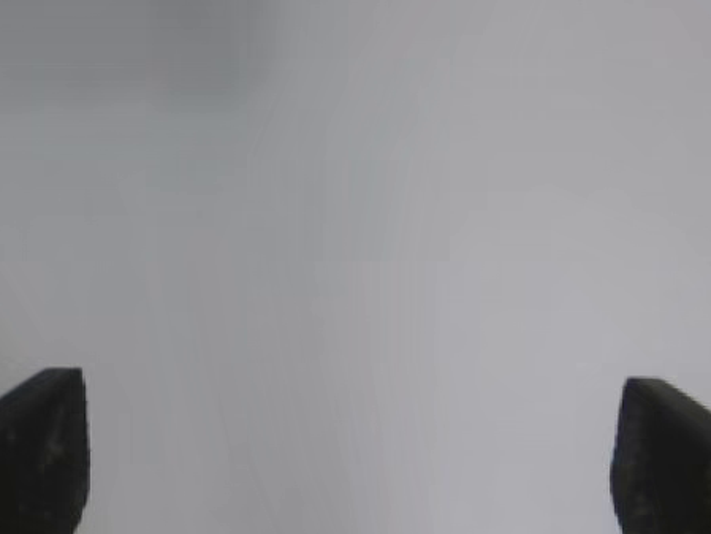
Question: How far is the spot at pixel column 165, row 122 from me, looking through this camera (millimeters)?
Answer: 294

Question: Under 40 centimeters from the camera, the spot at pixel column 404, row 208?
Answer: yes

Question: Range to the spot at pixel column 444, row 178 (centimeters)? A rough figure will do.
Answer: 30

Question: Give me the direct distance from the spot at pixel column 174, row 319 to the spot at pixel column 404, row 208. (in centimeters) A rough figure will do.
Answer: 10

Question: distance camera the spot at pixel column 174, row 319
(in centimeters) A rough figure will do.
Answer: 31

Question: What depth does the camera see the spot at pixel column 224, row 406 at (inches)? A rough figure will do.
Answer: 13

